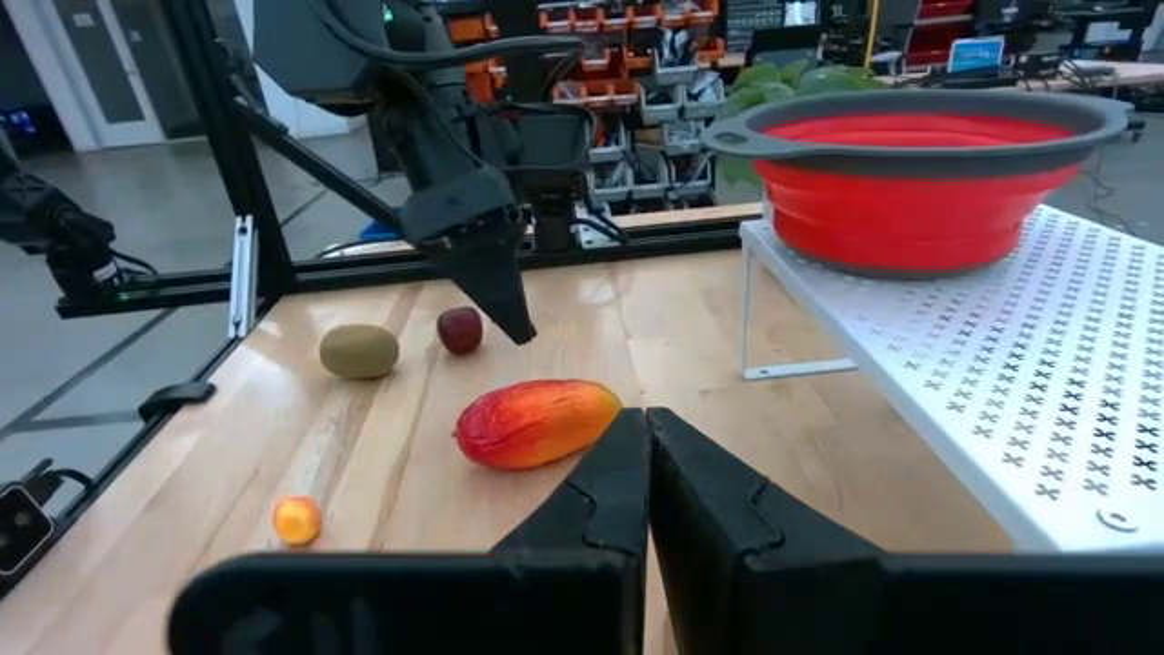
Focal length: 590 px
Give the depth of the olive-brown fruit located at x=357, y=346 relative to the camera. 535 millimetres
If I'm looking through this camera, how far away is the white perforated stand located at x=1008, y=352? 262 millimetres
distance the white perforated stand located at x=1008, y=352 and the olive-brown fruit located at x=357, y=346 484 millimetres
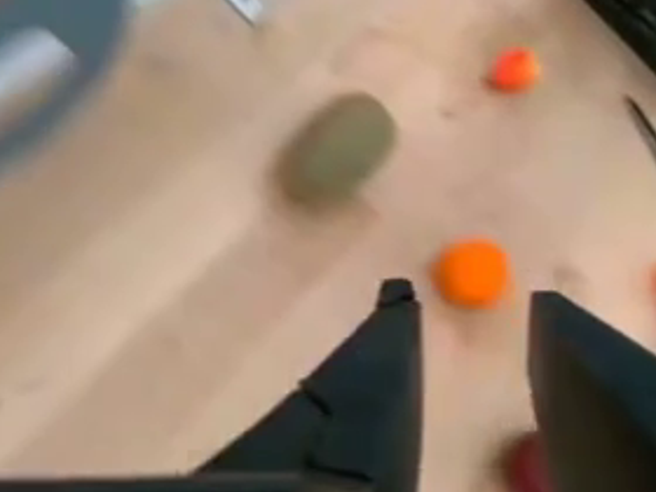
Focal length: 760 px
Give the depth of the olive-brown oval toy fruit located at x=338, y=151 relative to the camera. 411 millimetres
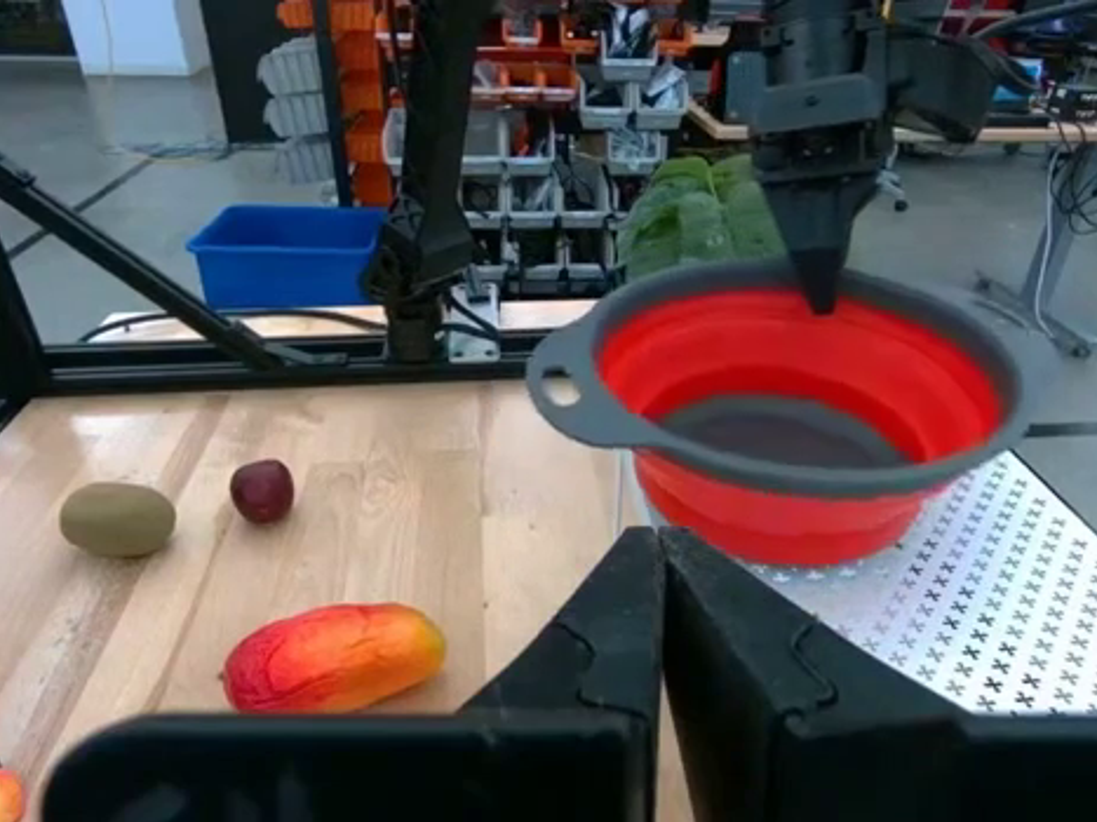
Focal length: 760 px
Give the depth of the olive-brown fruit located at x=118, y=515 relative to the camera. 513 millimetres
